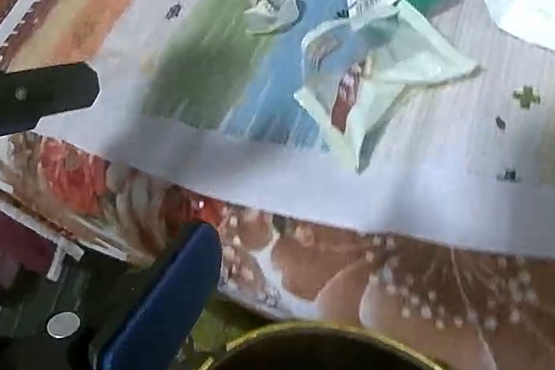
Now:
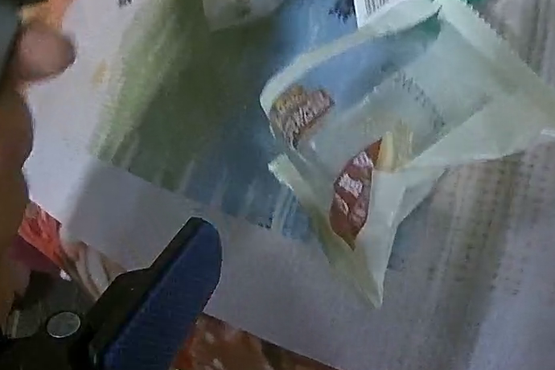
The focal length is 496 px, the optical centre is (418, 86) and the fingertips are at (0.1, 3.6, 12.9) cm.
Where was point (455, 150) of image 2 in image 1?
[403, 74]
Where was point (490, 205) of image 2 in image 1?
[423, 118]
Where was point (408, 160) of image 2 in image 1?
[379, 74]
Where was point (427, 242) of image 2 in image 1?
[385, 140]
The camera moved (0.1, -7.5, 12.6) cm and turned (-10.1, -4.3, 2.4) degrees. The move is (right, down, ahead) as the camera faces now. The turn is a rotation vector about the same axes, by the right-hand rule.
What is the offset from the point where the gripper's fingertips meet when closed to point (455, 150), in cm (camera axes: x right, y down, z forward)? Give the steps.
In image 1: (403, 74)
Lens distortion: small
With the camera's turn undone = (403, 74) rotated by (10.1, 4.3, -2.4) degrees = (438, -15)
Parallax in y = -15 - 150 = -165 px
Pixels from centre = -15 - 86 = -101 px
Depth = (focal length * move down - pixels from centre * move ahead) / parallax = (496 * (-7.5) - (-101) * 12.6) / (-165) = (-3720 - (-1272.6)) / (-165) = -2447.4 / (-165) = 14.8 cm
Right of the camera = (x - centre x) * depth / focal length = (455 - 418) * 14.8 / 496 = 1.1 cm
Down from the camera = (y - centre y) * depth / focal length = (150 - 86) * 14.8 / 496 = 1.9 cm
From the fingertips = (right, down, depth) - fingertips = (1.1, 1.9, 14.8) - (0.1, 3.6, 12.9) = (1.0, -1.7, 1.9) cm
Would closing now pinch that exact spot? no
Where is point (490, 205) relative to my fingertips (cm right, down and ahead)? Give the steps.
In image 1: (423, 118)
Lens distortion: small
With the camera's turn undone = (423, 118) rotated by (10.1, 4.3, -2.4) degrees = (460, 29)
Parallax in y = 29 - 205 = -176 px
Pixels from centre = 29 - 86 = -57 px
Depth = (focal length * move down - pixels from centre * move ahead) / parallax = (496 * (-7.5) - (-57) * 12.6) / (-176) = (-3720 - (-718.2)) / (-176) = -3001.8 / (-176) = 17.1 cm
Right of the camera = (x - centre x) * depth / focal length = (490 - 418) * 17.1 / 496 = 2.5 cm
Down from the camera = (y - centre y) * depth / focal length = (205 - 86) * 17.1 / 496 = 4.1 cm
From the fingertips = (right, down, depth) - fingertips = (2.5, 4.1, 17.1) - (0.1, 3.6, 12.9) = (2.4, 0.5, 4.2) cm
Would closing now pinch that exact spot? no
